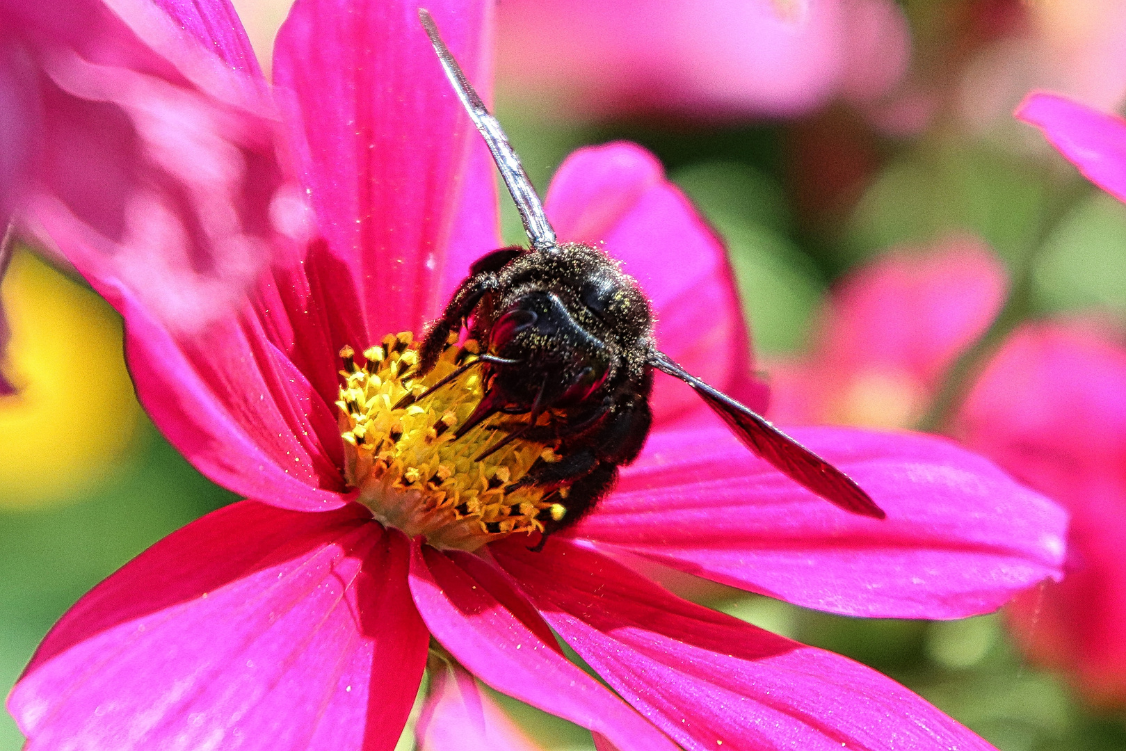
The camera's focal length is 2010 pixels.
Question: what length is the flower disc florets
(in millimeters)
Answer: 15

